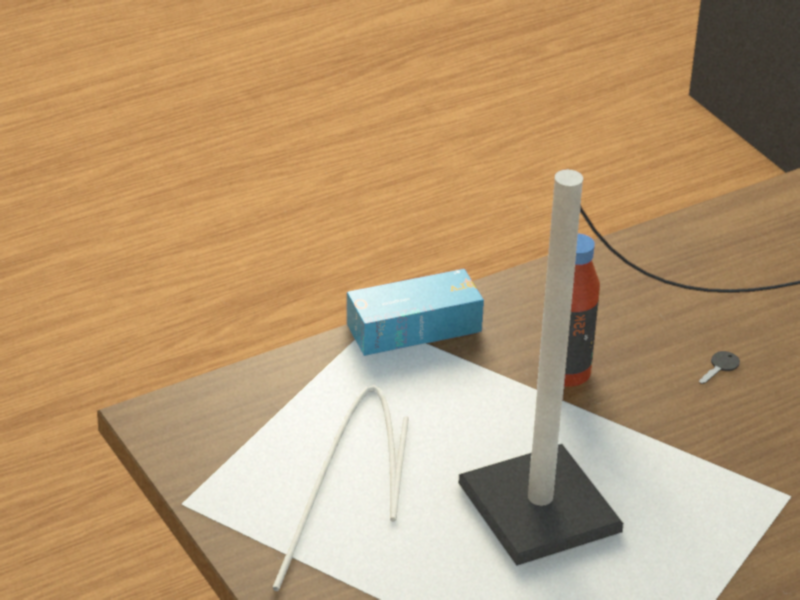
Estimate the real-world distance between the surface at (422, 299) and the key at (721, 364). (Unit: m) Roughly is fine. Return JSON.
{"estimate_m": 0.3}
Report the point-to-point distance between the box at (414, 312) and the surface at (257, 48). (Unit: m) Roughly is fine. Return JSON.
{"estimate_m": 2.2}
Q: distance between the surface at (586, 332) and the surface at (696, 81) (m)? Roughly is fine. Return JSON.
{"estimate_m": 2.1}
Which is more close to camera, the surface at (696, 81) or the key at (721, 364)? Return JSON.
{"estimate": "key at (721, 364)"}
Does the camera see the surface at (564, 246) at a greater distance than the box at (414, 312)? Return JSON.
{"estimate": false}
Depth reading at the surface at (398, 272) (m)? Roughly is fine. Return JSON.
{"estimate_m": 3.7}
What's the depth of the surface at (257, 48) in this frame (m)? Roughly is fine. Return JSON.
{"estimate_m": 4.2}
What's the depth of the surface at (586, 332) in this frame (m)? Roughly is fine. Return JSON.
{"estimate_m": 2.1}
